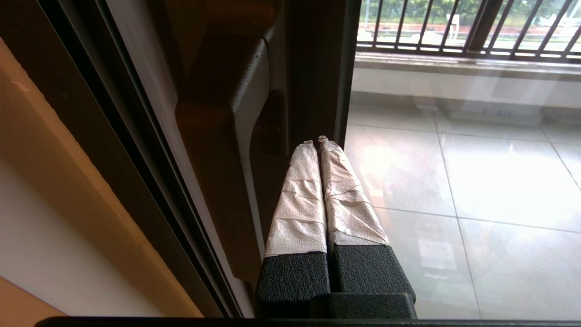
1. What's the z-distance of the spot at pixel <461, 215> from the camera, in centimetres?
around 136.4 centimetres
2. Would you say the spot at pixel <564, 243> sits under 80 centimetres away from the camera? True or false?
false
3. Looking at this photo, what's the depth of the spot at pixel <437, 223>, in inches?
around 52.8 inches
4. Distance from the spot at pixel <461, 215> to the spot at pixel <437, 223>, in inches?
around 5.0 inches
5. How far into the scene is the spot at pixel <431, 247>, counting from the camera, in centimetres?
around 126.2 centimetres
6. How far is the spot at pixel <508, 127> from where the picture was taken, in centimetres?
around 174.4 centimetres
